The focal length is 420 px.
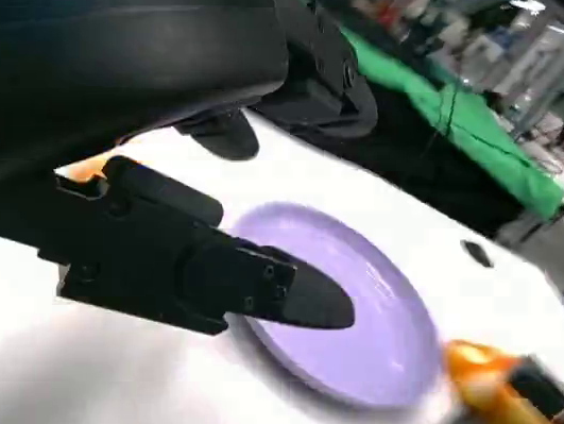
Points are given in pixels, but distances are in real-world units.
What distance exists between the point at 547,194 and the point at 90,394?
0.943 metres

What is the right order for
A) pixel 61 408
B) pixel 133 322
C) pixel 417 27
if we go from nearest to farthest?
pixel 61 408 → pixel 133 322 → pixel 417 27

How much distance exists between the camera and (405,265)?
492 mm

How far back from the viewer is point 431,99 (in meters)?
0.922

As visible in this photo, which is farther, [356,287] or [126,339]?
[356,287]

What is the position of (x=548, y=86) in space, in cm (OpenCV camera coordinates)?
(87.4, -41.3, 131.7)

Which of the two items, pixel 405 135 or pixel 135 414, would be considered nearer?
pixel 135 414

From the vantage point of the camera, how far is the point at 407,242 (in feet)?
1.780

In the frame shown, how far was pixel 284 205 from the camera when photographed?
39.7 centimetres

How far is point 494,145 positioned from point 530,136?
0.639 m

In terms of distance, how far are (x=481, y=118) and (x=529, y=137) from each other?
0.446 metres

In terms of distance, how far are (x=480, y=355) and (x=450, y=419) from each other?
2.61 inches

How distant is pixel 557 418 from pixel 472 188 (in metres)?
0.702

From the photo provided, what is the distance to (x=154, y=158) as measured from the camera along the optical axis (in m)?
0.393

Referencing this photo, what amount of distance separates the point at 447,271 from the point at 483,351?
0.568 ft

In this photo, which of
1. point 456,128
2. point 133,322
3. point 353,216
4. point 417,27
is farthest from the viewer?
point 417,27

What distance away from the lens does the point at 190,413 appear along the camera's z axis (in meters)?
0.232

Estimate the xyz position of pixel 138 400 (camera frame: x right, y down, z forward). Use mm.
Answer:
(-75, 98, 223)

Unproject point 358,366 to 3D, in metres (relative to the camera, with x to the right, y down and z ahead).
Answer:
(0.058, 0.117, 0.319)

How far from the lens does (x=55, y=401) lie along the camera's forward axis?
0.666 feet

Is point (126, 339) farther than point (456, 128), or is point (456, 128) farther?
point (456, 128)

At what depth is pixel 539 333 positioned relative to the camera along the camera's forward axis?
0.542 meters

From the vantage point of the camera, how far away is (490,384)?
0.332m
